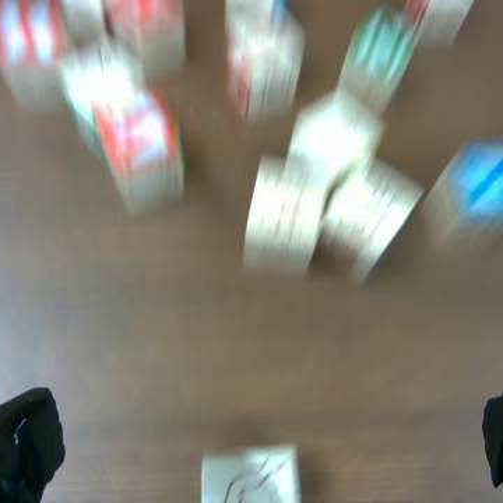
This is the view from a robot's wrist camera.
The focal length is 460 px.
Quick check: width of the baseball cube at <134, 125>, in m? It's about 0.032 meters across.
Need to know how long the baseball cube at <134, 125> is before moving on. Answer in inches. Roughly 1.9 inches at its longest.
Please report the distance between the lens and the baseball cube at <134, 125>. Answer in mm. 199 millimeters, roughly.
